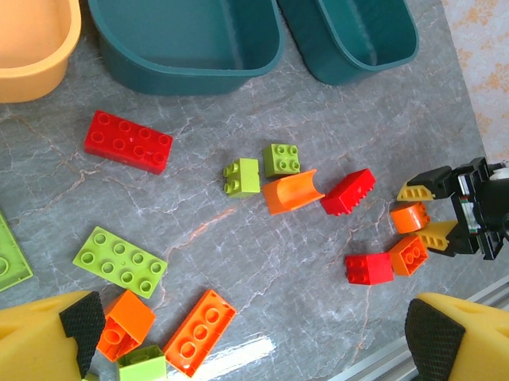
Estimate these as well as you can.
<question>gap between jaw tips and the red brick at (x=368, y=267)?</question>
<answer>275 mm</answer>
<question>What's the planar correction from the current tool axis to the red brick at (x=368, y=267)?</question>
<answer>122 mm to the right, then 147 mm down</answer>
